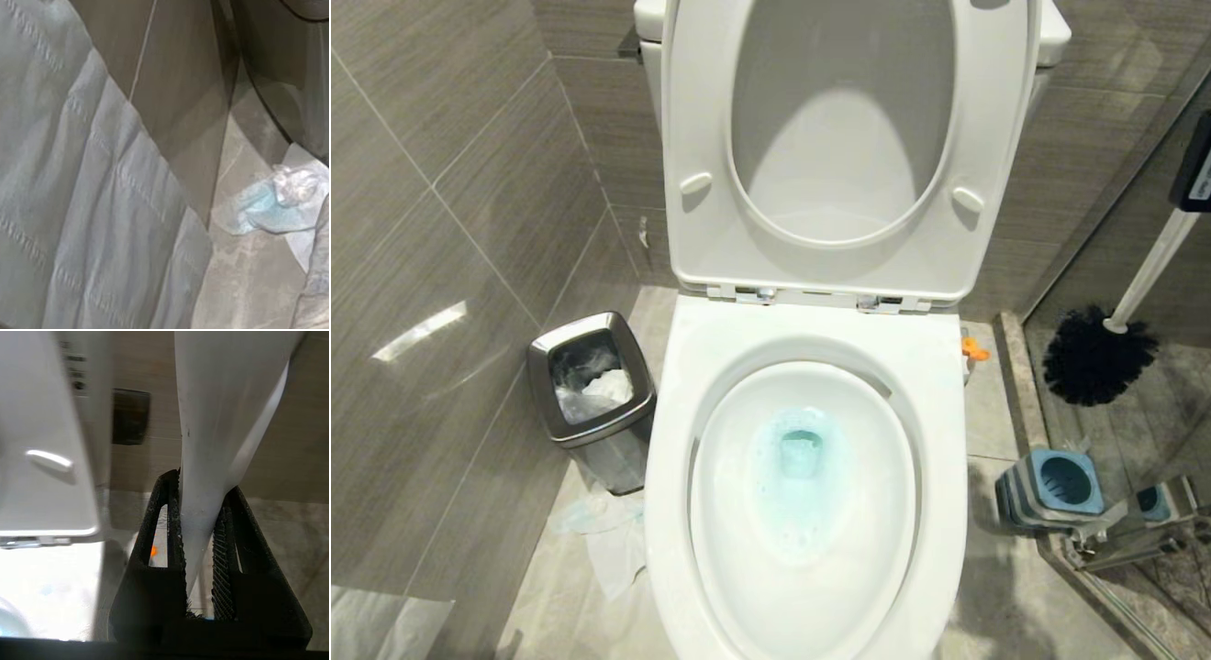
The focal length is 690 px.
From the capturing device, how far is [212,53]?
2.642 feet

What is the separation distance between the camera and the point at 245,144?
2.905 feet

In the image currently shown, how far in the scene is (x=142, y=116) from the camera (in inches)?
24.32

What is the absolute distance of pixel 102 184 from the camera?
300 millimetres

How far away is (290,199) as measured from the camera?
821 millimetres

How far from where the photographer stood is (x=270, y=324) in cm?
75.7

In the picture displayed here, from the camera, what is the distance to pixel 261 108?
88.9 cm

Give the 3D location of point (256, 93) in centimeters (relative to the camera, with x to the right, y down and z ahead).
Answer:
(11.5, -8.7, 85.0)

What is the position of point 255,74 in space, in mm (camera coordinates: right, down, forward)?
(108, -104, 808)

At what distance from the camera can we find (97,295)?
304 millimetres

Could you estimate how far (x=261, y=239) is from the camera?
0.815 metres
